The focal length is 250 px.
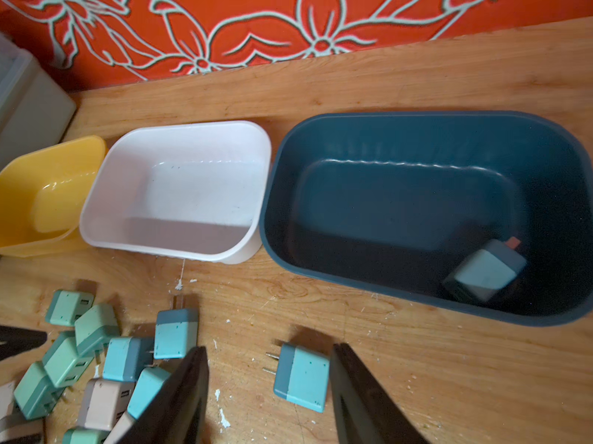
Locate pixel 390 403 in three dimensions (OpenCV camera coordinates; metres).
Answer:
(0.024, 0.045, 0.070)

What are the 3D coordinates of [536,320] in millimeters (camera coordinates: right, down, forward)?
(151, 58, 179)

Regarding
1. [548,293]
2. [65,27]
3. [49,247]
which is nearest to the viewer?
[548,293]

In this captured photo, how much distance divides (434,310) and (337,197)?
0.142 metres

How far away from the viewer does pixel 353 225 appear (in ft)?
0.946

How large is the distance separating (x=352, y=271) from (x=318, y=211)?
0.075 meters

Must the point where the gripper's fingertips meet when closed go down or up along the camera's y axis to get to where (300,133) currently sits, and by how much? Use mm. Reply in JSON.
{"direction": "up", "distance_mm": 142}

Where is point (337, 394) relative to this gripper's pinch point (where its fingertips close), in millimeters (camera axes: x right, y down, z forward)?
(26, 13, 4)

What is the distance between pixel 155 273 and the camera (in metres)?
0.320

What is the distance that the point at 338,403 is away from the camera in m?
0.098

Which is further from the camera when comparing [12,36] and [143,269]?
[12,36]

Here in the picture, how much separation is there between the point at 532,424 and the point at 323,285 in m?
0.178

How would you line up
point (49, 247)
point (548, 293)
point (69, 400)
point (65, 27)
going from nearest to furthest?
point (548, 293), point (69, 400), point (49, 247), point (65, 27)

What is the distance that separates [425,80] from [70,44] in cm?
65.9

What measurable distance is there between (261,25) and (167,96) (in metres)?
0.215

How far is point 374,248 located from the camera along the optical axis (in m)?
0.275

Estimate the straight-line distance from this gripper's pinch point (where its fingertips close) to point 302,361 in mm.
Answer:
150

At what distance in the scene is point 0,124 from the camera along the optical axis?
1.218 ft

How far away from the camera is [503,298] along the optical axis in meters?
0.240

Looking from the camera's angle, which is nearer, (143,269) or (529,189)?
(529,189)

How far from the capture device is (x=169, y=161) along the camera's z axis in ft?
1.245

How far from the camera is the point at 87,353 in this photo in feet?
0.901

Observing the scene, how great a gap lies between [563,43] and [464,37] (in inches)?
3.88

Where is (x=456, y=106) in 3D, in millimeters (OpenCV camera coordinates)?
(189, -130, 320)

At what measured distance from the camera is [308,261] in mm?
283

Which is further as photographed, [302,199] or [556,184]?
[302,199]

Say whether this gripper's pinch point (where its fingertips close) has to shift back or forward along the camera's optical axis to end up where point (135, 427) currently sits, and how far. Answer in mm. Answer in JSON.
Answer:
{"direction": "back", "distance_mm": 37}
